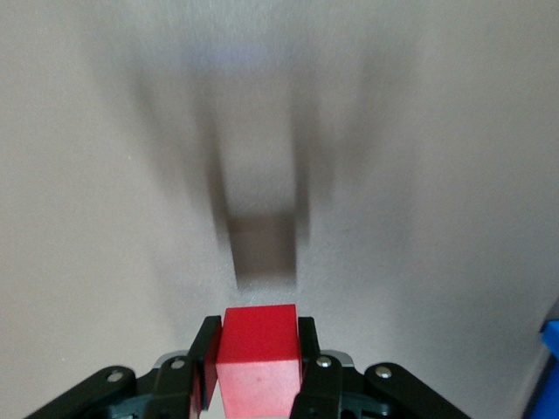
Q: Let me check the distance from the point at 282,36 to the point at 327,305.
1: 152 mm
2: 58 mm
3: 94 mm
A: 1
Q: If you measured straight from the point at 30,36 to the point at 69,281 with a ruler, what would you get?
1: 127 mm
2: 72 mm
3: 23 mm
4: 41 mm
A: 1
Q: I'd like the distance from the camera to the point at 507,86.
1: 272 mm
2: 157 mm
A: 2
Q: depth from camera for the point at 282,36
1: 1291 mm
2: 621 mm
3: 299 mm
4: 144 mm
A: 4
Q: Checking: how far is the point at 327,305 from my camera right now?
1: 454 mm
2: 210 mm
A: 2
